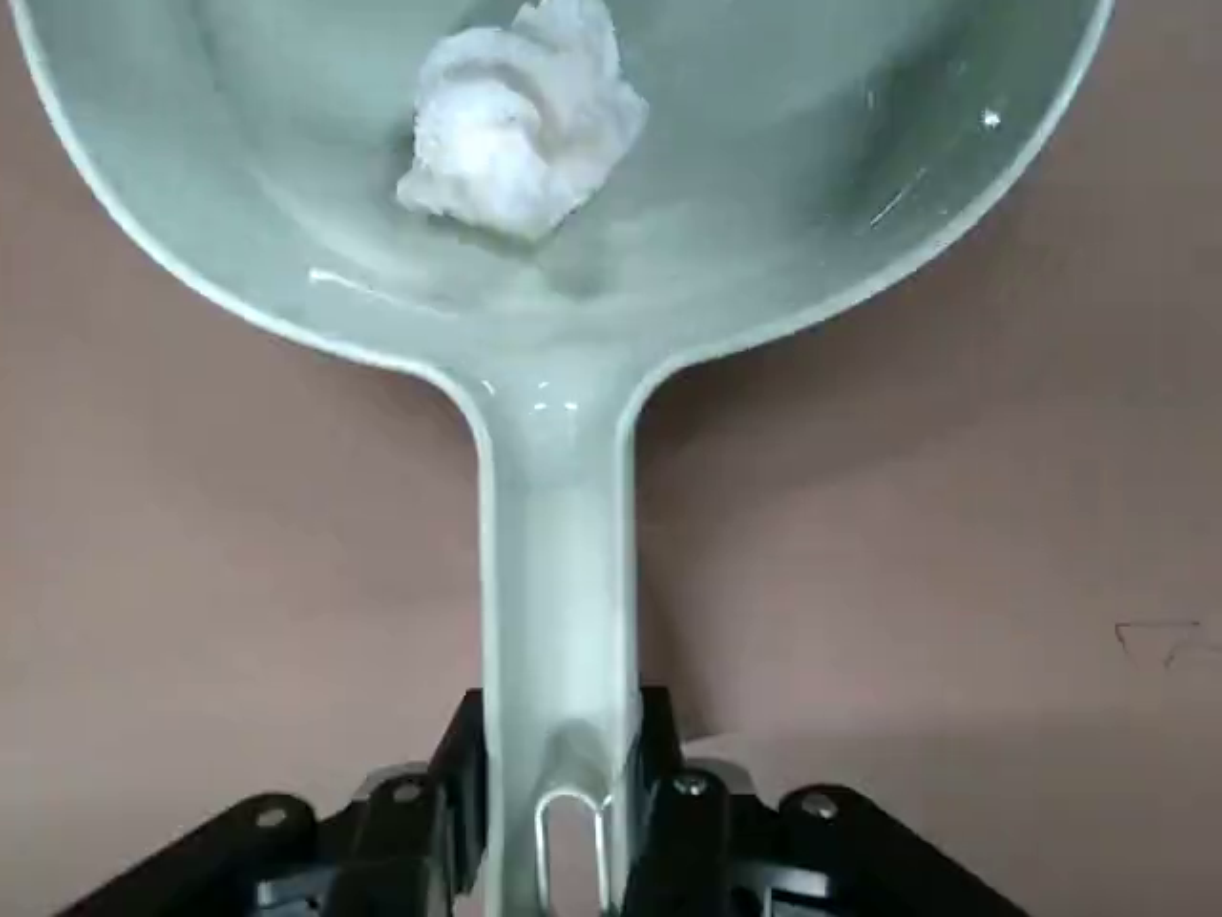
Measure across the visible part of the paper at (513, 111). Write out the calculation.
True size ~ 5.9 cm
Edges: (416, 92), (637, 136)
Size in pixels = sqrt((637 - 416)**2 + (136 - 92)**2) = 225 px
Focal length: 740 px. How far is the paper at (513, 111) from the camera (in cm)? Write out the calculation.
Distance from the camera = focal length * true size / size in pixels = 740 * 5.9 / 225 = 19.4 cm
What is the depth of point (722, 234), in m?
0.191
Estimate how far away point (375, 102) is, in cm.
19.6
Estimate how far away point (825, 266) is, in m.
0.163
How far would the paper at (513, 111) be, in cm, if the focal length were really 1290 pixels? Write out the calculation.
Distance from the camera = focal length * true size / size in pixels = 1290 * 5.9 / 225 = 33.8 cm
